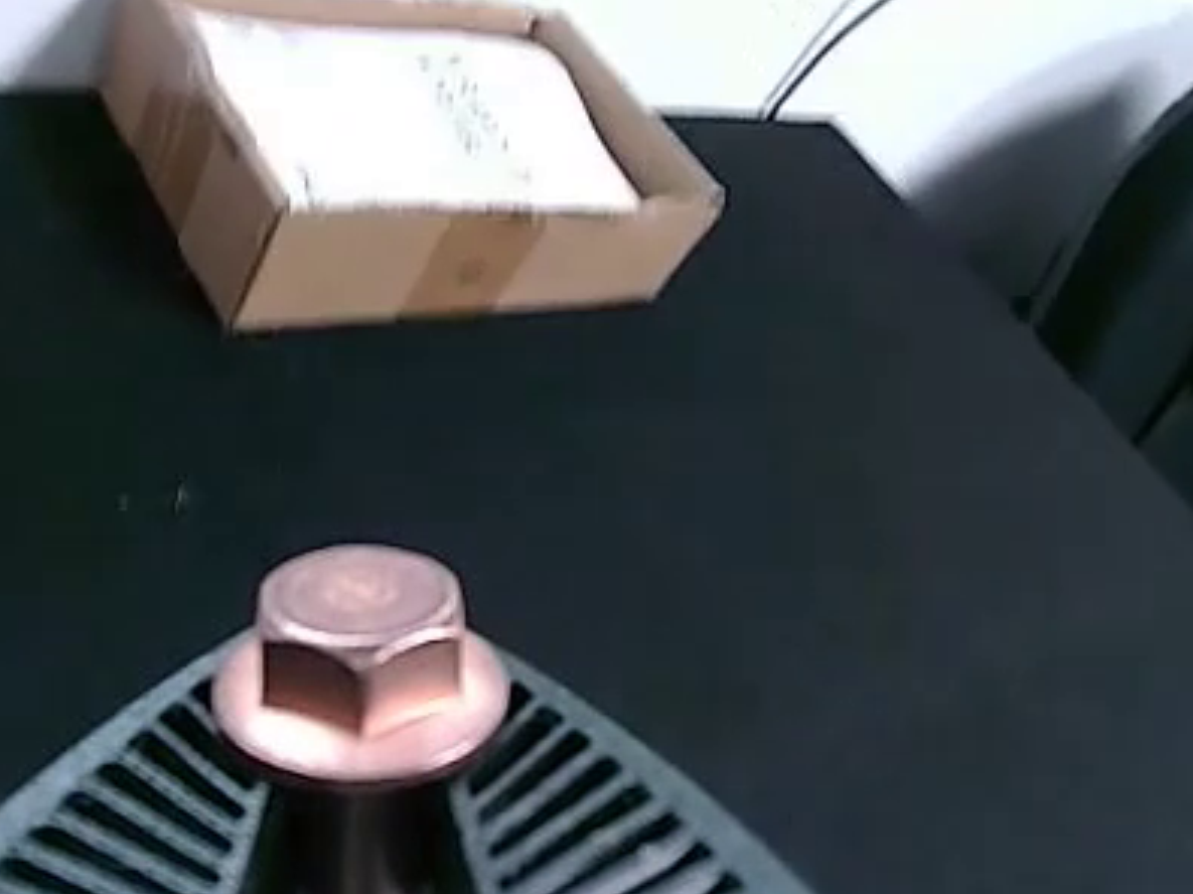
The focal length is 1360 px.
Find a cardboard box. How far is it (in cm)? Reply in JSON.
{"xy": [273, 267], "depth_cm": 40.4}
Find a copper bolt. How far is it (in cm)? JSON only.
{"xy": [360, 690], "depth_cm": 10.0}
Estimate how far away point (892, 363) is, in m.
0.578
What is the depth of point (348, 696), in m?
0.101
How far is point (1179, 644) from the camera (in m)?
0.521
